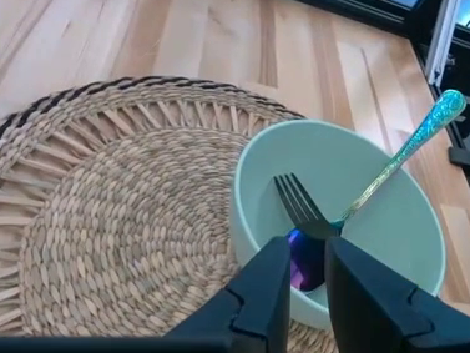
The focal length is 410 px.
After rotating the picture a whole turn, is the black fork seen at [289, 196] on the left or right of the glittery teal handle seen at [408, 152]?
[A] left
[B] right
Answer: A
Sweeping the black fork seen at [289, 196] closer to the glittery teal handle seen at [408, 152]: fingers go on which side of the black fork seen at [289, 196], right or left, in the camera view?
[A] right
[B] left
Answer: B
